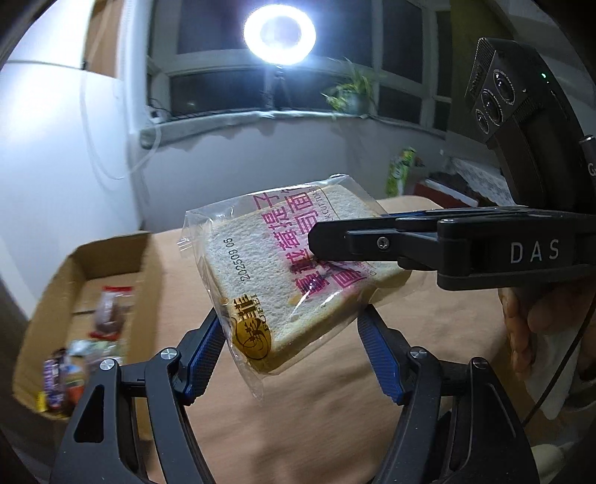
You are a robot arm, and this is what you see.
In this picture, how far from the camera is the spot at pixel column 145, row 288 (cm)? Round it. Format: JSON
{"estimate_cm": 20}
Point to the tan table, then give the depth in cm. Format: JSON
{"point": [335, 427], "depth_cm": 14}
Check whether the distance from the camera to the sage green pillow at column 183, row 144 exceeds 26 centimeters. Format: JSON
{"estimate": null}
